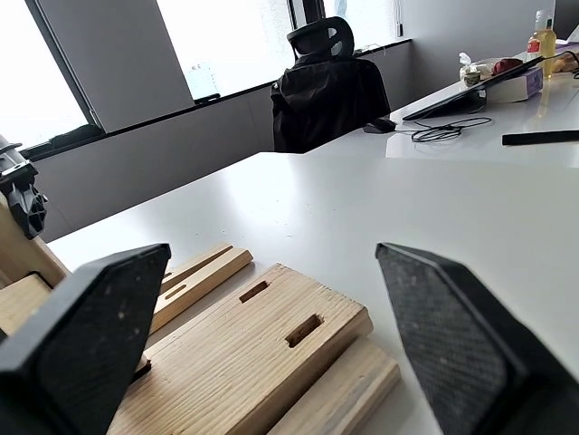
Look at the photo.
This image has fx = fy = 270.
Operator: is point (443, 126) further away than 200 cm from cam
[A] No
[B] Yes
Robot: [A]
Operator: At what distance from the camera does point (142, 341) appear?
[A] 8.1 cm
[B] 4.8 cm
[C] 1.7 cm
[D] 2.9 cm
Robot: [A]
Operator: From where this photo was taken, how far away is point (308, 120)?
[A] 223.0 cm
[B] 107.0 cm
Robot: [B]
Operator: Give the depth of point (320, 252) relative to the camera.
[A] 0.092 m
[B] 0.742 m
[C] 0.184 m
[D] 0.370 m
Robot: [D]
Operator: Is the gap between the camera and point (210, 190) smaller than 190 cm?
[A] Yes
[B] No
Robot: [A]
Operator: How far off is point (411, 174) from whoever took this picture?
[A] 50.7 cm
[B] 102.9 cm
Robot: [A]
